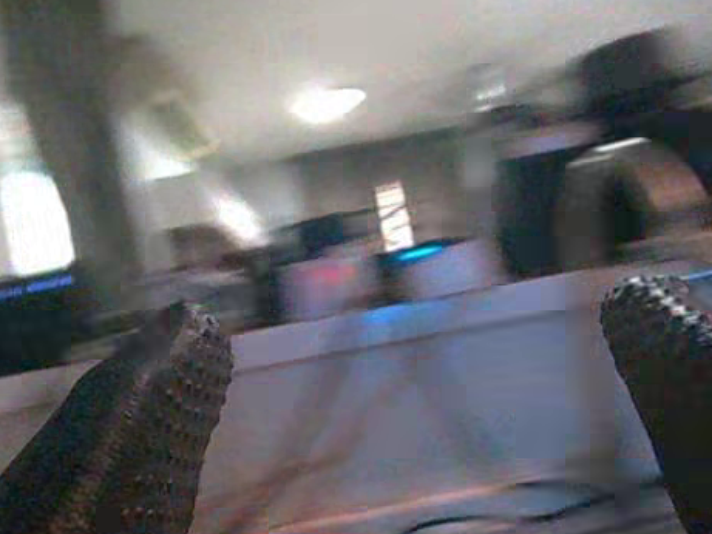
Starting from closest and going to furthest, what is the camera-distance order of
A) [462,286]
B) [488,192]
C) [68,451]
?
[68,451]
[462,286]
[488,192]

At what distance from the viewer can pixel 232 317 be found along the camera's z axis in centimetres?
62.1

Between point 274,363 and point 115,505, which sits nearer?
point 115,505

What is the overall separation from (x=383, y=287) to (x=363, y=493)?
0.19 m

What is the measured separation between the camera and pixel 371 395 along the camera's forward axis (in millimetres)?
566

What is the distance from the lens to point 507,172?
27.76 inches

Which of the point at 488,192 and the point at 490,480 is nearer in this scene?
the point at 490,480

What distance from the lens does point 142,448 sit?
7.2 centimetres

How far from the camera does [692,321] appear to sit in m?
0.08

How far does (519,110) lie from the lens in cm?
84.4

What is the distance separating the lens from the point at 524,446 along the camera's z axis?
563 mm

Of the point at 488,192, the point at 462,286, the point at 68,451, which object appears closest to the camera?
the point at 68,451

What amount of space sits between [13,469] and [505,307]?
52.4cm

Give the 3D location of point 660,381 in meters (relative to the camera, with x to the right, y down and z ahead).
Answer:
(0.043, 0.016, 0.086)

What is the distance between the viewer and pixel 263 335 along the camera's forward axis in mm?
562

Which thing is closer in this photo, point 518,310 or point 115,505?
point 115,505

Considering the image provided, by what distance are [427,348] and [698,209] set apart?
0.26 meters

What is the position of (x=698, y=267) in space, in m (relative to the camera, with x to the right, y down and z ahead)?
(0.204, 0.000, 0.364)

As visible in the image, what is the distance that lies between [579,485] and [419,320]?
21.0 centimetres

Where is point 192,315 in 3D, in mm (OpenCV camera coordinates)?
(-25, 7, 95)

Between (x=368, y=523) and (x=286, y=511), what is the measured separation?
76 mm

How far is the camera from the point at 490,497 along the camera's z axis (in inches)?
22.14

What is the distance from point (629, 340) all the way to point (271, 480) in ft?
1.69
